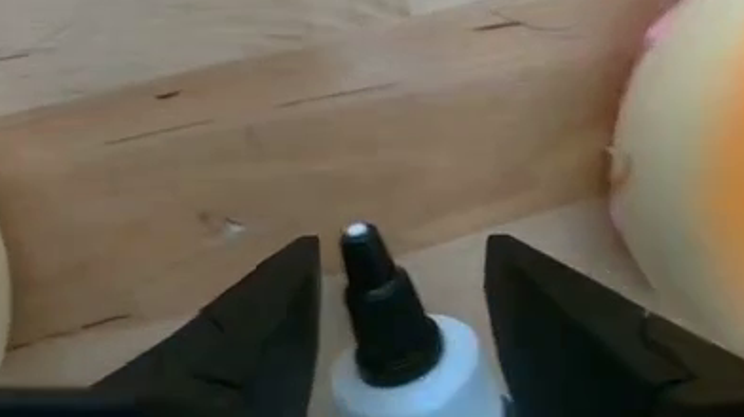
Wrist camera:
- What's the left-right and up-down distance between where the gripper is pointing and the black nozzle?
- left by 0.004 m; down by 0.007 m
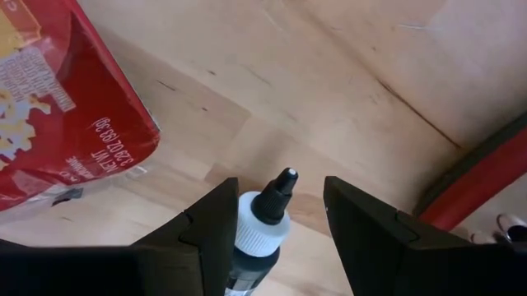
- What's the left-right and up-down distance between where the gripper is pointing and the small dark bottle at (263, 228)?
- left by 0.010 m; down by 0.015 m
